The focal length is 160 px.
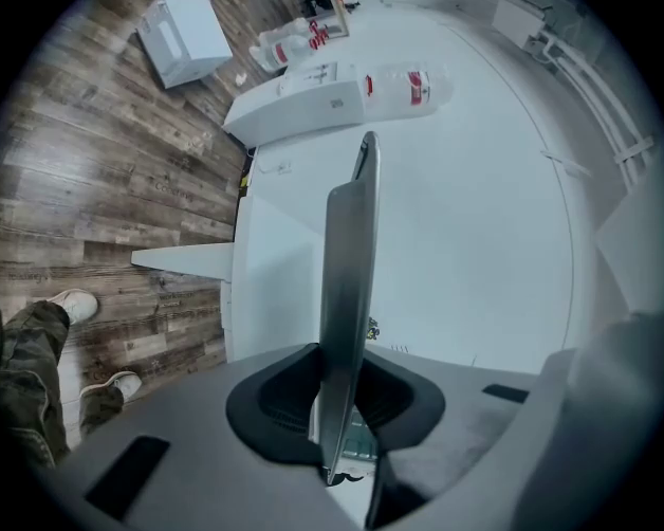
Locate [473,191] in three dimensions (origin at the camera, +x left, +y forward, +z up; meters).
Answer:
(-0.684, 0.587, 0.357)

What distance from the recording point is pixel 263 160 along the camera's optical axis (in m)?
0.91

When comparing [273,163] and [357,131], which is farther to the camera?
[273,163]

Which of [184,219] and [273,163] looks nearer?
[184,219]

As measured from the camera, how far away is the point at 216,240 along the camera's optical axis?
830mm

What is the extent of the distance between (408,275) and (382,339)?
12.32 inches

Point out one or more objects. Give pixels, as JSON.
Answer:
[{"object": "tray", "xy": [349, 301]}]

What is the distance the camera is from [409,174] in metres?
0.68

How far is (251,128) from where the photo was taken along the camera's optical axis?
75.0 cm

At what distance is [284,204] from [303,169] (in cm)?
23.0

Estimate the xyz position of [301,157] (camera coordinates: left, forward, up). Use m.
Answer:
(0.177, 0.833, 0.643)

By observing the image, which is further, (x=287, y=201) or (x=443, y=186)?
(x=287, y=201)

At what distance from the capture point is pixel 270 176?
88.4 cm

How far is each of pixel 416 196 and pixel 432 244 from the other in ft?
0.79

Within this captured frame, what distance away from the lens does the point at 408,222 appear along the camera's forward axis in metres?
0.67

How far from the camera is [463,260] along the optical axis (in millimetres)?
599

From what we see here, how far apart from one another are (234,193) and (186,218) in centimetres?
38.0

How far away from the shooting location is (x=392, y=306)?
2.217ft
